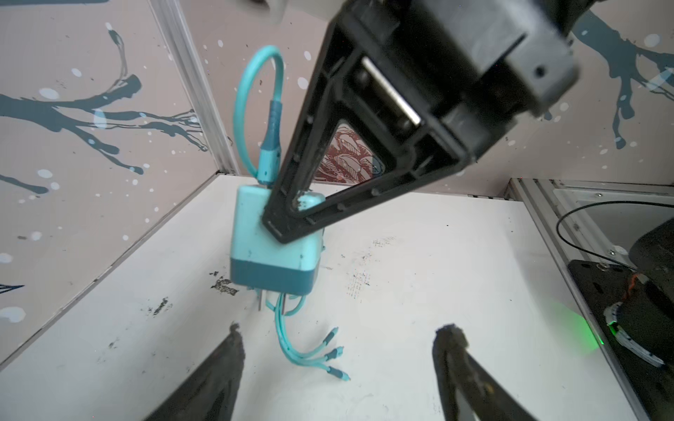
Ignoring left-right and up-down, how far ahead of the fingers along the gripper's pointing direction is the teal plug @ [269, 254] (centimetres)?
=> 2.6
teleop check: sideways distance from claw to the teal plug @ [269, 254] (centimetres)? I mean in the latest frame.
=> left: 2.9
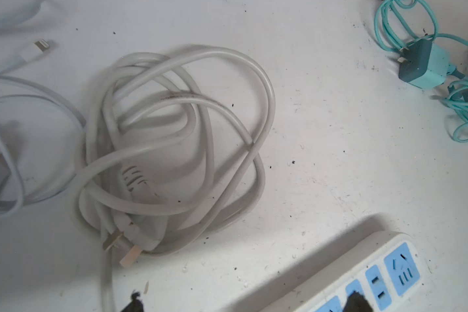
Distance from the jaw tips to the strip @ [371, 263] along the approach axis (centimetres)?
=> 7.8
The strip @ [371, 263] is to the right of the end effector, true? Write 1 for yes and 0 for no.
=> 1
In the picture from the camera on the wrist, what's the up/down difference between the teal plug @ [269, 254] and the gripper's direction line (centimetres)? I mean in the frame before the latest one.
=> up: 2.1
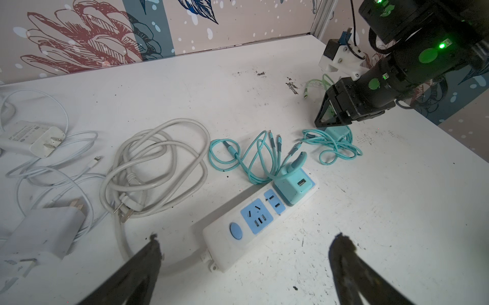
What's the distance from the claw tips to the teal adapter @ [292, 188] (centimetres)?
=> 13.7
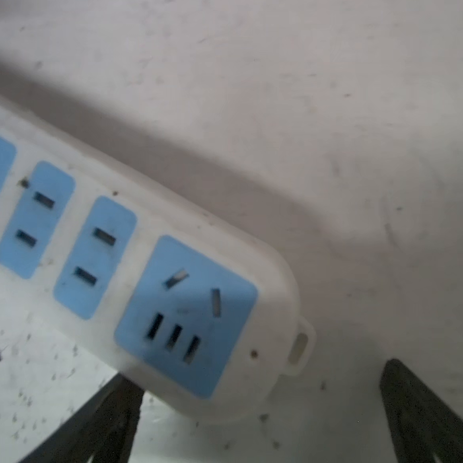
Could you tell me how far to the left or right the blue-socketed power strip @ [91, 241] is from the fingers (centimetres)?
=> left: 5.2
